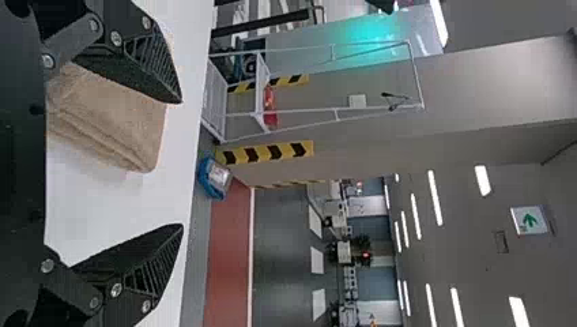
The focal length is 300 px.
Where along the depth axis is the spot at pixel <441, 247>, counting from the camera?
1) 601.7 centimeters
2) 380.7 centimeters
1
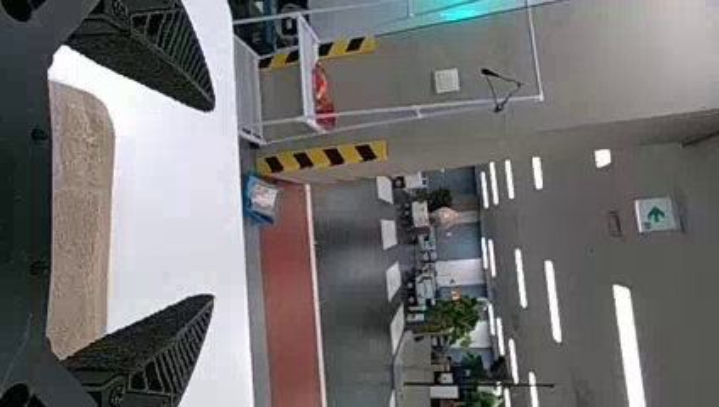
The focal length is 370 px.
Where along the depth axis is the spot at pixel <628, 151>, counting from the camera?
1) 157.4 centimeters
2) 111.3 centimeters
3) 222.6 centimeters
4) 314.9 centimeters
4
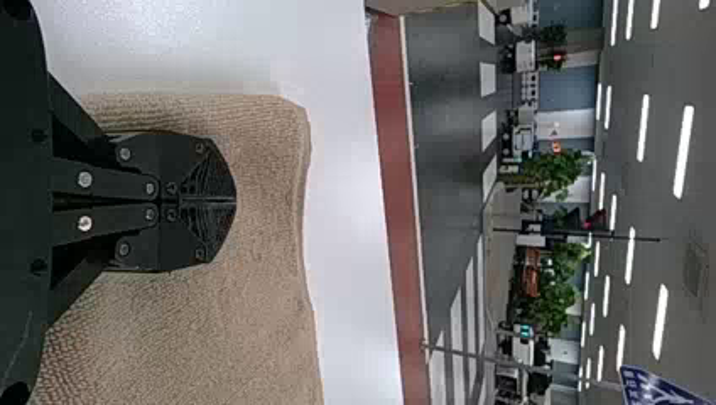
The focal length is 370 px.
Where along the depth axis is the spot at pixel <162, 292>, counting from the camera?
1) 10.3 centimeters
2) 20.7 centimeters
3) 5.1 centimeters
2
